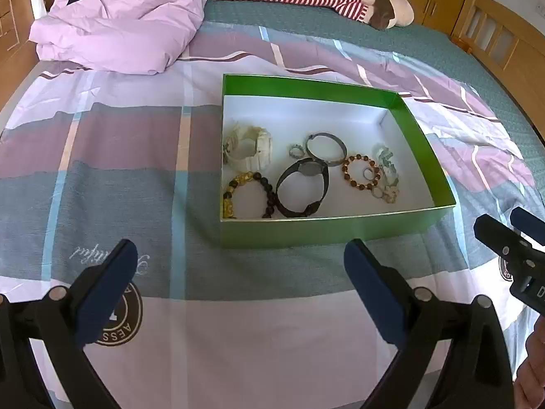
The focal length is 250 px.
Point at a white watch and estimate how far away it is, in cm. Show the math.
Location: (259, 160)
Edges: (222, 147), (271, 150)
Apparent size = √((271 - 222)² + (150 - 147)²) = 49 px
Actual size ≈ 6.0 cm
Depth = focal length · actual size / apparent size = 250 · 6.0 / 49 = 30.6 cm
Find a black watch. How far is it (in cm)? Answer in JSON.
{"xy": [309, 166], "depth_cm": 30.0}
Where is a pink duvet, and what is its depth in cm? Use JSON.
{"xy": [140, 11], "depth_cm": 42.0}
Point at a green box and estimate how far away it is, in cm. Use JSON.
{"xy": [279, 231], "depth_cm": 21.8}
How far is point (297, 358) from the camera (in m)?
0.19
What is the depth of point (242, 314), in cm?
21.4
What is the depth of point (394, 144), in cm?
34.6
